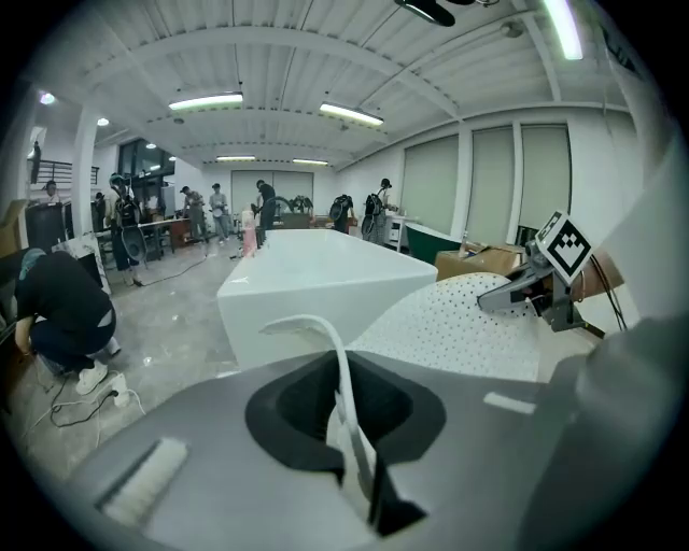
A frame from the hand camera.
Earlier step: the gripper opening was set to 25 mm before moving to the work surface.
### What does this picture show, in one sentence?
A wide fisheye view of a busy indoor workspace, with a grey device close to the camera, a long white surface in the middle and people working around the room.

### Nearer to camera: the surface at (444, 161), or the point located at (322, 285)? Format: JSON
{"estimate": "point located at (322, 285)"}

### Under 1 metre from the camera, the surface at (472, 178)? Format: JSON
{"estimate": false}

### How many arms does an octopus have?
An octopus has eight arms.

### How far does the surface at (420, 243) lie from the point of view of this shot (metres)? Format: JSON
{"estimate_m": 2.65}

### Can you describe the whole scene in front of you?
You are in a large, bright room with a white ribbed ceiling, a shiny grey floor and several people standing in the background. A long white surface stretches ahead, with a white dotted sheet near it and a gripper carrying a black-and-white square marker on the right. On the left, a person in a dark top is crouching near some cables on the floor.

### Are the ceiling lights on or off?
They are on

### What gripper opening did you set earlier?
25 mm

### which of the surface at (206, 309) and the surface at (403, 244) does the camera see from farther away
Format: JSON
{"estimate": "surface at (403, 244)"}

